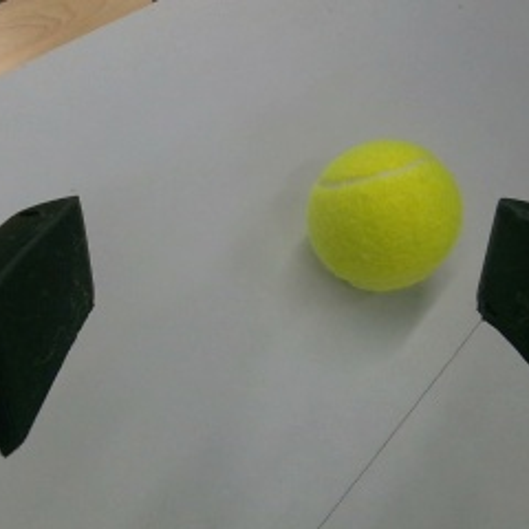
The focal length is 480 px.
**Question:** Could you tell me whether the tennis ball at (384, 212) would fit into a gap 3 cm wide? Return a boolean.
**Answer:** False

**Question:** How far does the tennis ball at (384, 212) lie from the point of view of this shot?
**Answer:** Depth: 18.7 cm.

